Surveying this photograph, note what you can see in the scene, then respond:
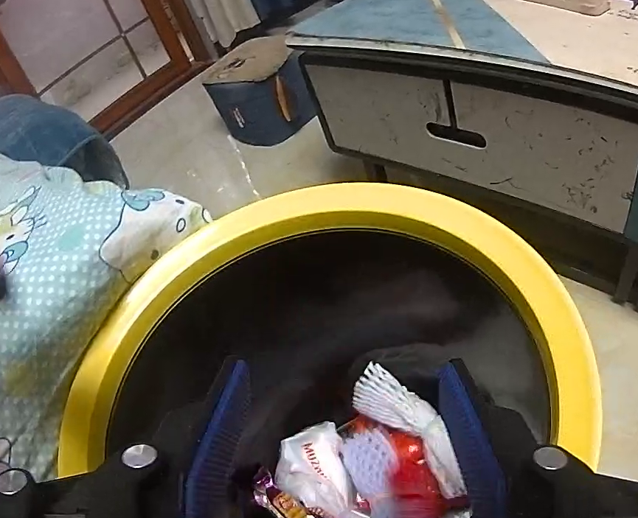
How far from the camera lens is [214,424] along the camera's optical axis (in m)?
0.089

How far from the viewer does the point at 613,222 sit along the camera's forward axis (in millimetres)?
564

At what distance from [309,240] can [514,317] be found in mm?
134

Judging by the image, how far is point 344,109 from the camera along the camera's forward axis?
0.803 m

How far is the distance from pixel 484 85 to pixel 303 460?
509 millimetres

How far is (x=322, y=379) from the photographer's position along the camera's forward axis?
381 mm

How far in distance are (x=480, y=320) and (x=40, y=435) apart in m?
0.260

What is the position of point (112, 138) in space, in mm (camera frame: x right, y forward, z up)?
(-947, 1866, 544)

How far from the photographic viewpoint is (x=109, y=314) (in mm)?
259

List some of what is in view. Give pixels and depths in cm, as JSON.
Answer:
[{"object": "yellow-rimmed black bin", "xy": [496, 244], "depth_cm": 21.2}, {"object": "blurred red can", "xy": [406, 479], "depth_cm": 32.2}]

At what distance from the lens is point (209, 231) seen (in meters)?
0.287

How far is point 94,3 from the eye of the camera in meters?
1.656

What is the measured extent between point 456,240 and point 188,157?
4.550 ft

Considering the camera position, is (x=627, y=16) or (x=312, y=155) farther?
(x=312, y=155)

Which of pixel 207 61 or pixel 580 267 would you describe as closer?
pixel 580 267

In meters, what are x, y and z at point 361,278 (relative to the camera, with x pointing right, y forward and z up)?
(0.028, 0.297, -0.013)

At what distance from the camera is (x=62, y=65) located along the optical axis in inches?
66.45
